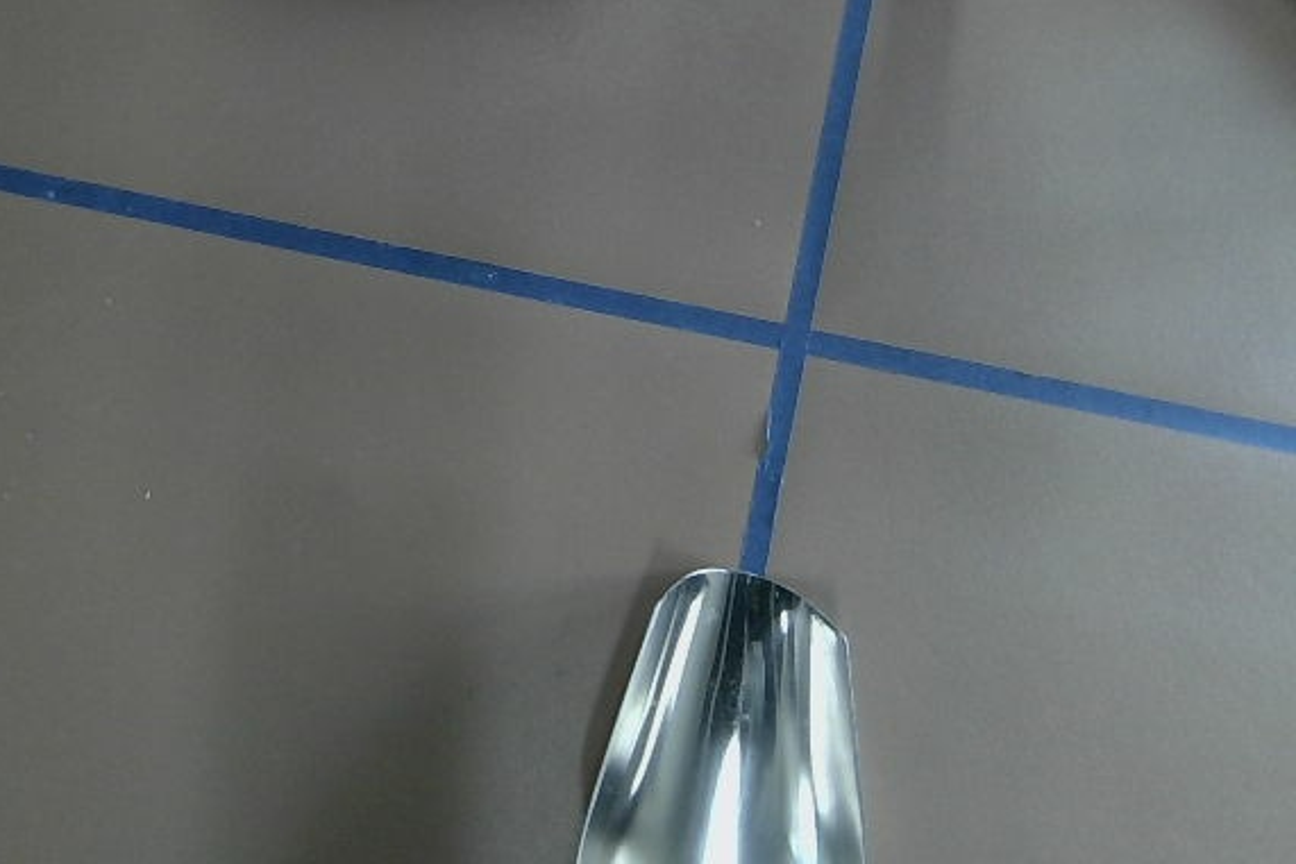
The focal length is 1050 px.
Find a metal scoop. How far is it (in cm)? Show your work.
Position in the image: (729, 767)
Edges: (618, 716), (852, 716)
Apparent size = 852 - 618 = 234 px
Actual size ~ 8.4 cm
Depth = focal length * actual size / apparent size = 1050 * 8.4 / 234 = 37.7 cm
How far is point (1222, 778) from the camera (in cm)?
39.0
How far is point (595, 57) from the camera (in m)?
0.410
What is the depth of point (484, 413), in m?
0.396
